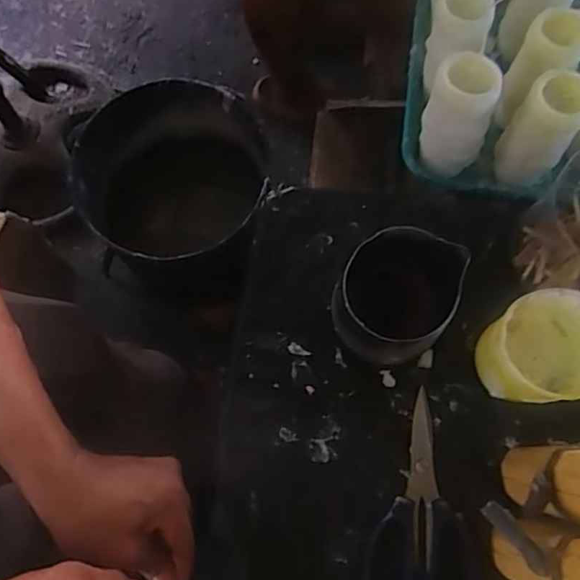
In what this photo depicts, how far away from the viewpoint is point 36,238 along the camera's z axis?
1.145 meters

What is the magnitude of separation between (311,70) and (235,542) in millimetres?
1199

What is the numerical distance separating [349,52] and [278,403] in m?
1.101

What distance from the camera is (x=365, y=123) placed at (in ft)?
3.939

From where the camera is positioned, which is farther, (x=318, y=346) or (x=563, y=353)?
(x=318, y=346)

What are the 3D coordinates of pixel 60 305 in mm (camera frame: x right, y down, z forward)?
(-224, 16, 568)

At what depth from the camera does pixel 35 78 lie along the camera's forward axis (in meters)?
1.469

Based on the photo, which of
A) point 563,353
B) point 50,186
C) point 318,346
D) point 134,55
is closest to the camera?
point 563,353

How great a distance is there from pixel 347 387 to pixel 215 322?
81.2 cm

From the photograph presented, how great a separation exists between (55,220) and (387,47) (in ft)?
2.760

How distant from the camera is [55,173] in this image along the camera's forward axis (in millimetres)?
1384

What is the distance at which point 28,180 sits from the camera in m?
1.388

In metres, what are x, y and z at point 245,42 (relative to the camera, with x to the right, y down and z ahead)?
(-0.116, -0.644, 1.514)

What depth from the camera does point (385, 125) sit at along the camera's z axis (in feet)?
3.893

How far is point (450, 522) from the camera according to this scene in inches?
16.89

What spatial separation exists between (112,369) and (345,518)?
328mm

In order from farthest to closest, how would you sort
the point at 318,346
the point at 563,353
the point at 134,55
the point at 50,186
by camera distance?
1. the point at 134,55
2. the point at 50,186
3. the point at 318,346
4. the point at 563,353

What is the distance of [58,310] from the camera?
0.560m

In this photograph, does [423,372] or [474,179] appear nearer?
[423,372]

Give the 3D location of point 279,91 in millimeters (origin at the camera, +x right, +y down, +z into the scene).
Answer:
(-25, -491, 1431)

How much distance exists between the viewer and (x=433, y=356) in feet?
1.514

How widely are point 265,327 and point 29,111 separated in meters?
1.197

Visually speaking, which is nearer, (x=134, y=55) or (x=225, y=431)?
(x=225, y=431)
